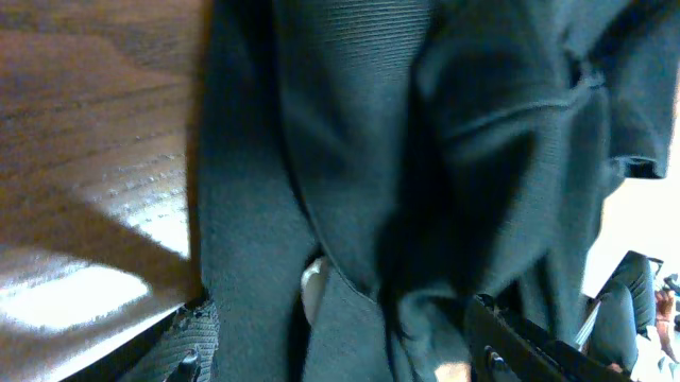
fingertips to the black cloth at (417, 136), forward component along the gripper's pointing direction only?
0.050 meters along the approach axis.
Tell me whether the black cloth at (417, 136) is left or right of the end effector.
I'm going with right.
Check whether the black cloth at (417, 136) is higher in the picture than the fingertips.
Yes.
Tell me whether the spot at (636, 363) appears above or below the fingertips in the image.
In the image, the spot at (636, 363) is below the fingertips.
